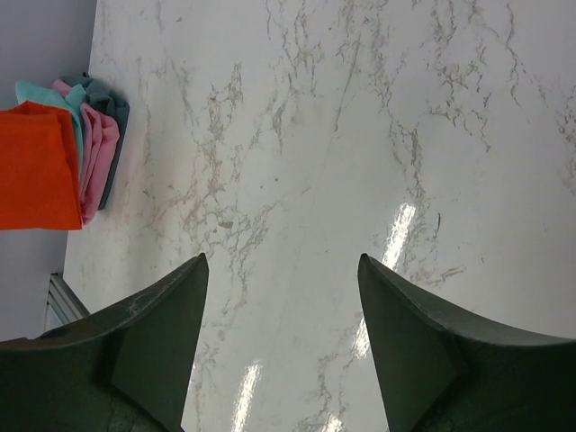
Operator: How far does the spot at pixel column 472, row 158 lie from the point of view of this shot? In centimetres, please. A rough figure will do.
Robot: 25 cm
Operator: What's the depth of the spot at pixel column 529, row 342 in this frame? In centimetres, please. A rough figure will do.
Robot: 6 cm
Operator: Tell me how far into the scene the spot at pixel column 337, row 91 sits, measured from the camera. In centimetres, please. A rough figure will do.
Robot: 32 cm
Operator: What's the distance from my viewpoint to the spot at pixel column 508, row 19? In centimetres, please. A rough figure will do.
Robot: 23 cm
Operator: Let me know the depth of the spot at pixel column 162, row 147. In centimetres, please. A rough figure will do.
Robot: 50 cm
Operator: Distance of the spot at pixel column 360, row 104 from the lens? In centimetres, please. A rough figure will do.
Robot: 31 cm
